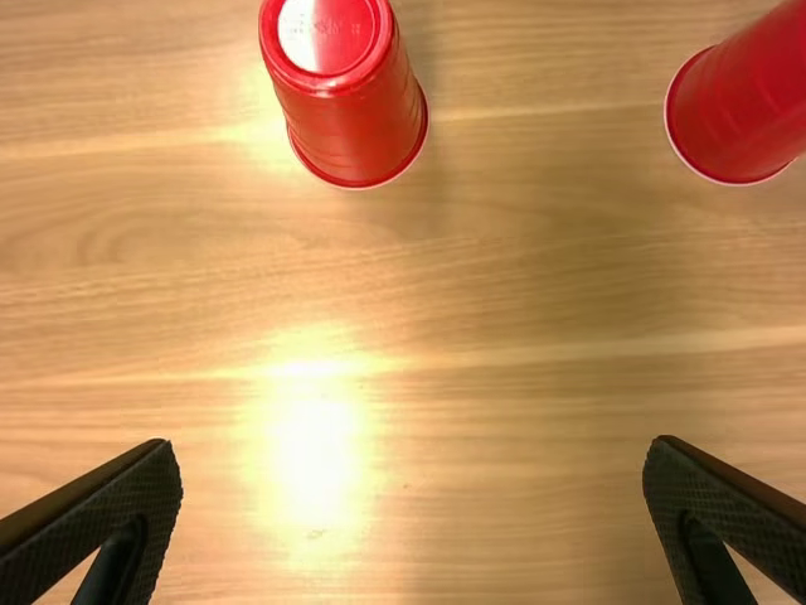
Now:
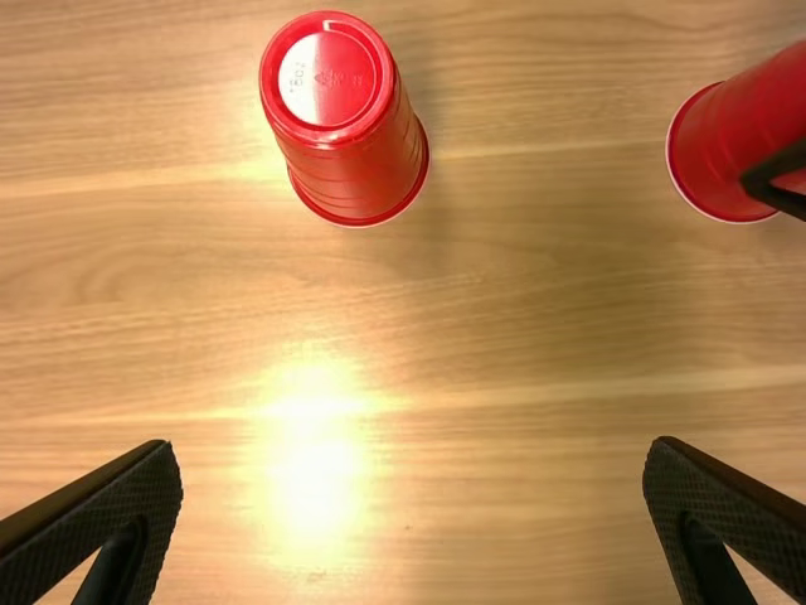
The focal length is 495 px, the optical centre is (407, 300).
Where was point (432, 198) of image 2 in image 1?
[431, 160]
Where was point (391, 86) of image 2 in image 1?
[389, 33]
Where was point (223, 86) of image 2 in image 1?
[223, 49]
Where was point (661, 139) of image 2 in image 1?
[659, 101]
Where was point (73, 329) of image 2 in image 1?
[76, 291]
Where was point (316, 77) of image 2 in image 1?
[316, 25]
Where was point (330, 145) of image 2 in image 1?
[328, 93]
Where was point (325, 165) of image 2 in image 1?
[323, 116]
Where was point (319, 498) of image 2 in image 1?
[319, 457]
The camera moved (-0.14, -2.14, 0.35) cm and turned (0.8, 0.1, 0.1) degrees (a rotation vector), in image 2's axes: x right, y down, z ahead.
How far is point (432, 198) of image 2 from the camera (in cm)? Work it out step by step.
Same point in image 1: (431, 160)
Lens distortion: small
With the camera's turn undone = (431, 160) rotated by (-0.8, -0.1, -0.1) degrees = (430, 167)
Disparity in y = 167 − 198 = -31 px
Pixels from centre = 167 − 300 = -133 px
Depth = (focal length × move down − pixels from centre × move ahead) / disparity = (495 × (-2.14) − (-133) × 0.35) / (-31) = (-1059.3 − (-46.55)) / (-31) = -1012.75 / (-31) = 32.7 cm
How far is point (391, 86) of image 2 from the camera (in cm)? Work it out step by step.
Same point in image 1: (389, 33)
Lens distortion: small
With the camera's turn undone = (389, 33) rotated by (-0.8, -0.1, -0.1) degrees = (388, 42)
Disparity in y = 42 − 86 = -44 px
Pixels from centre = 42 − 300 = -258 px
Depth = (focal length × move down − pixels from centre × move ahead) / disparity = (495 × (-2.14) − (-258) × 0.35) / (-44) = (-1059.3 − (-90.3)) / (-44) = -969 / (-44) = 22.0 cm
